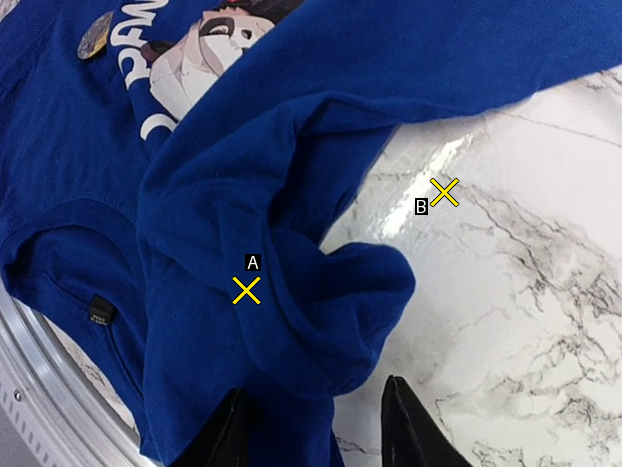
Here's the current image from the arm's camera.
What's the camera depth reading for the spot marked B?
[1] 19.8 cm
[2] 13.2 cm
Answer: 2
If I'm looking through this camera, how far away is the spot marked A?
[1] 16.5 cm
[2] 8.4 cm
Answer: 2
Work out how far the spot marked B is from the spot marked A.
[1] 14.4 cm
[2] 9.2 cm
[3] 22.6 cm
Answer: 2
